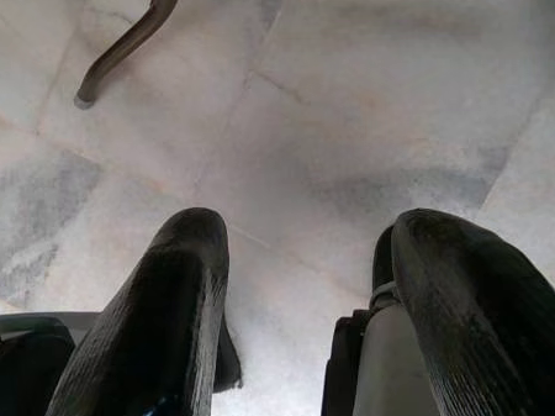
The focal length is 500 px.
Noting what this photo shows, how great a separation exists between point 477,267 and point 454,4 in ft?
1.983

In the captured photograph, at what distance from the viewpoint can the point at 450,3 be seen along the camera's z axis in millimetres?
595

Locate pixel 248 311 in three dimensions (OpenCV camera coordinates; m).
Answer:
(-0.038, 0.133, 0.645)

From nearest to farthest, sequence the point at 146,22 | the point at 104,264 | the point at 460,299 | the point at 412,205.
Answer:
1. the point at 460,299
2. the point at 146,22
3. the point at 412,205
4. the point at 104,264

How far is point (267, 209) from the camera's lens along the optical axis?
2.101 ft

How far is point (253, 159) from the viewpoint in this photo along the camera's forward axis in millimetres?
644

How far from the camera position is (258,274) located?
0.642 m

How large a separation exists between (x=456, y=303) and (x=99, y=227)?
676mm

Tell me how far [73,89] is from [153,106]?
135 millimetres

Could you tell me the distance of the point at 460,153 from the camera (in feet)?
1.953

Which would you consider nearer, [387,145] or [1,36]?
[387,145]

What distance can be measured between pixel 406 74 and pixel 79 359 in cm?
60.0

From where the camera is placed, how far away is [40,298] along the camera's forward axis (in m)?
0.713

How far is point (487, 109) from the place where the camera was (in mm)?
590

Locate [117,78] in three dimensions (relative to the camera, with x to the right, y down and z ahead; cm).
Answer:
(-22.6, -18.3, 68.5)

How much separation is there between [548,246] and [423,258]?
56.8 centimetres

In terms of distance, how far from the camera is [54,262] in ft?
2.318

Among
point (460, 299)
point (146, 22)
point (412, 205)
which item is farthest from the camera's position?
point (412, 205)

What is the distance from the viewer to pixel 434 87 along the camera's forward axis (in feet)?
1.969

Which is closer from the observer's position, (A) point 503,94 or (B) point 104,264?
(A) point 503,94

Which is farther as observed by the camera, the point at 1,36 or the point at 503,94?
the point at 1,36

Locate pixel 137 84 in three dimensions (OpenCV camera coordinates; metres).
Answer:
(-0.196, -0.172, 0.678)

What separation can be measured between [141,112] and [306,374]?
40.9cm
